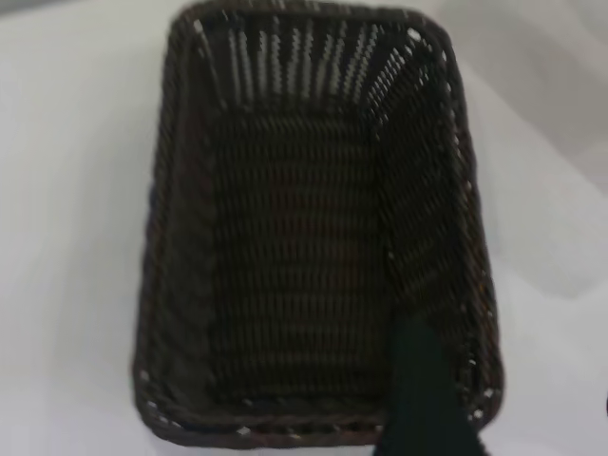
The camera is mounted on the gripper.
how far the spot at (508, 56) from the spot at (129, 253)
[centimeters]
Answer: 40.3 centimeters.
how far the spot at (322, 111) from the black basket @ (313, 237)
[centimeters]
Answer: 12.0 centimeters.
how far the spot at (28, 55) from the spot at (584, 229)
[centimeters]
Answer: 50.2 centimeters.
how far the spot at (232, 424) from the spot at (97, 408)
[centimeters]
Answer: 12.8 centimeters.
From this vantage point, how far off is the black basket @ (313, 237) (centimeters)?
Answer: 45.9 centimeters.
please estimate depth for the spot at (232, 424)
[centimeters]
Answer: 31.7 centimeters.
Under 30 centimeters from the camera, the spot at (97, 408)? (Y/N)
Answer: N.
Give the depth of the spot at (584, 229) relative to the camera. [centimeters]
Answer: 51.1 centimeters.
